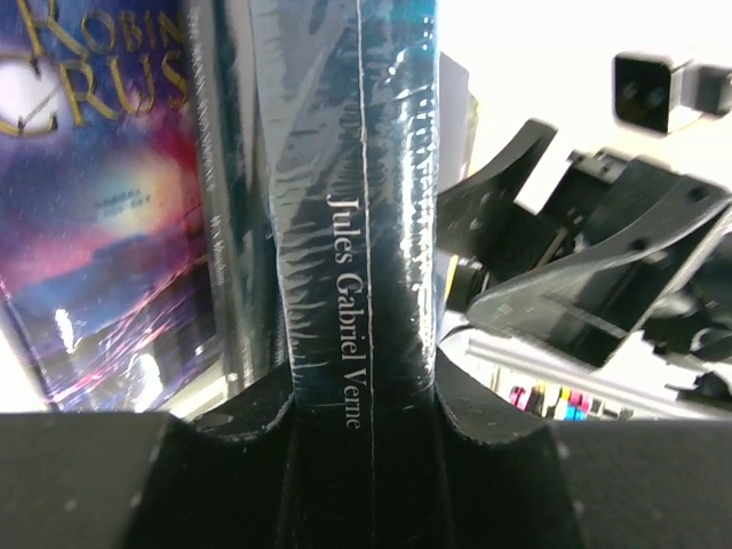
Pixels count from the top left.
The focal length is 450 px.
the surface at (182, 196) distance from viewpoint: 8.0 in.
the surface at (86, 61) to the surface at (519, 296) straight line: 7.5 in.
straight-line distance the surface at (108, 30) to the surface at (239, 39): 1.8 in.
depth at the surface at (86, 61): 6.1 in.
the surface at (108, 30) camera depth: 6.2 in.
the surface at (239, 39) depth from viewpoint: 6.8 in.
camera-to-surface at (21, 236) distance: 5.9 in.
the surface at (519, 296) distance from lens: 7.8 in.
